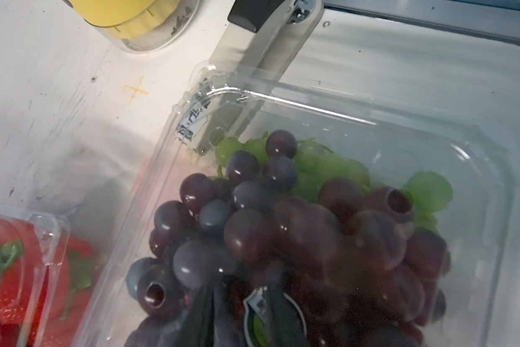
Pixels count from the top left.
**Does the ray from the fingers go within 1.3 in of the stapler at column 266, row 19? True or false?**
false

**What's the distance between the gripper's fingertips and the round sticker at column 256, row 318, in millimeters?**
The round sticker at column 256, row 318 is 10 mm away.

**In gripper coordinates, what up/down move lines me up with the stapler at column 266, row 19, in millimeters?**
Move 69 mm up.

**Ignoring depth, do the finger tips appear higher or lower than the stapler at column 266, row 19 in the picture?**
In the picture, the finger tips appear lower than the stapler at column 266, row 19.

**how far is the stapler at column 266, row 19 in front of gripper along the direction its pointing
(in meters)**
0.132 m.

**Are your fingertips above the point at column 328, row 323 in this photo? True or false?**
True.

